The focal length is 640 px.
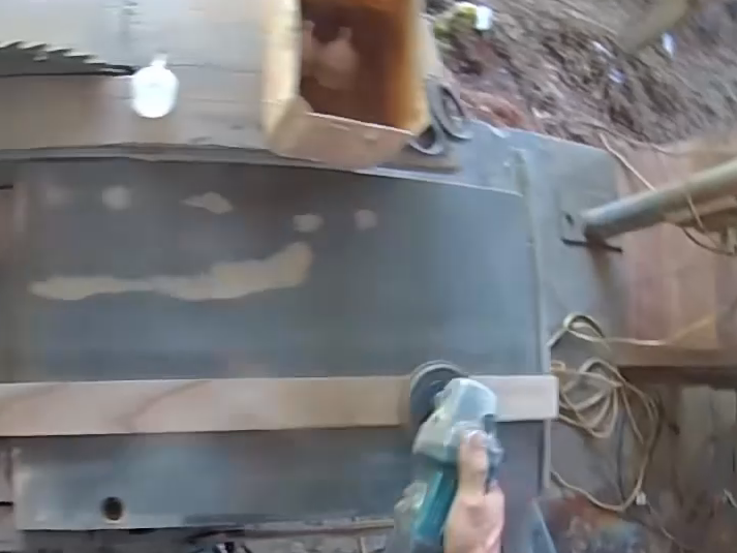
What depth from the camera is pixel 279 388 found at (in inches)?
23.18

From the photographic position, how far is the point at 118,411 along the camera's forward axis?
0.536 meters

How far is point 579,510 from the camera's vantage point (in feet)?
5.453

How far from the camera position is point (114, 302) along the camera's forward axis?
573 millimetres

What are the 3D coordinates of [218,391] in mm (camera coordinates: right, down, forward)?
(-138, 107, 569)

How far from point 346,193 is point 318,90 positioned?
11.7cm

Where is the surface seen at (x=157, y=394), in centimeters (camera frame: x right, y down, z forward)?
(-19.2, 10.8, 55.1)

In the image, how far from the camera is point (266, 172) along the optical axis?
652 mm

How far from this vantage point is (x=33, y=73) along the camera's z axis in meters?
0.525

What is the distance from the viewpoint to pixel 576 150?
178.9 centimetres

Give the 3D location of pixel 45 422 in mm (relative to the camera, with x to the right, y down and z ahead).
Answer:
(-290, 129, 510)

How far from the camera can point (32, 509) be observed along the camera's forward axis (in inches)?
19.77

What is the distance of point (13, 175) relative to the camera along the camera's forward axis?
1.790 feet
